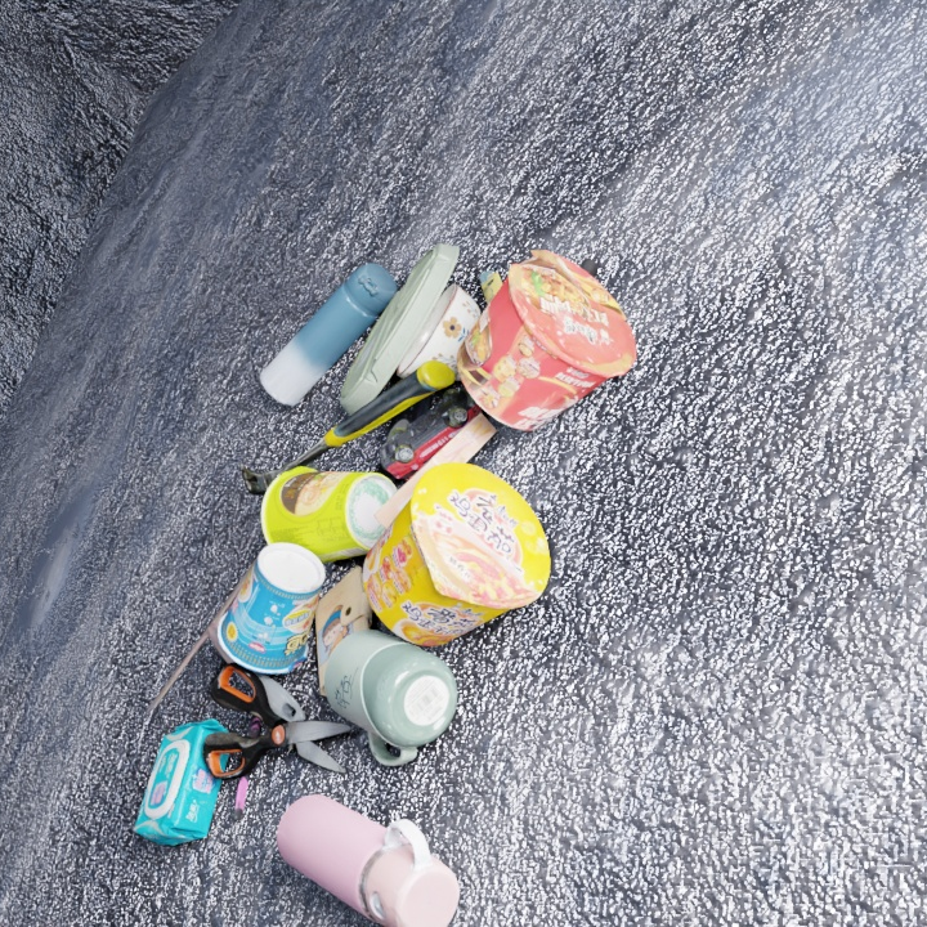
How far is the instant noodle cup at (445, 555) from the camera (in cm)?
100.3
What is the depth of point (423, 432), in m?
1.185
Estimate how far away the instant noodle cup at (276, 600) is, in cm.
121.0
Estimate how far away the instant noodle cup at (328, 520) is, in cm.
123.2
